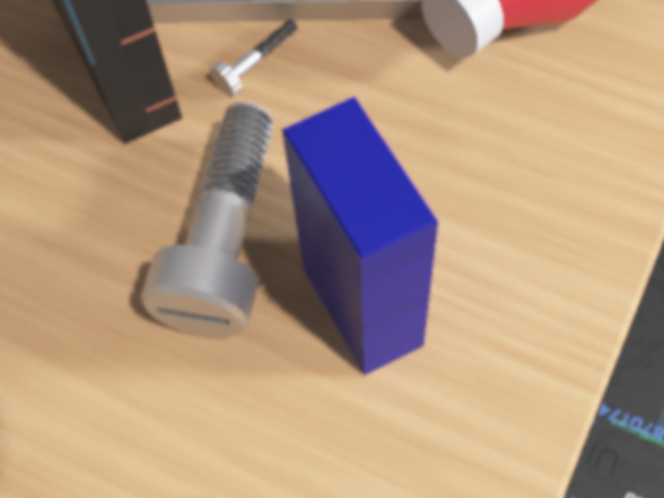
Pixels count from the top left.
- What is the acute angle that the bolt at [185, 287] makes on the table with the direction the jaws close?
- 77 deg
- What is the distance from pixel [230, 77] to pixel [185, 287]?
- 4.3 inches
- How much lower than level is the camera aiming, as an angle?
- 61 deg
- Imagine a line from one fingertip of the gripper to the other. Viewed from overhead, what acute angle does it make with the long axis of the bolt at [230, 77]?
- 44 deg
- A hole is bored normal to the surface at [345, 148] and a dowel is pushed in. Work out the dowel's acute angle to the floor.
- 90 deg
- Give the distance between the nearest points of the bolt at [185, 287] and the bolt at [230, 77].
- 0.8 inches
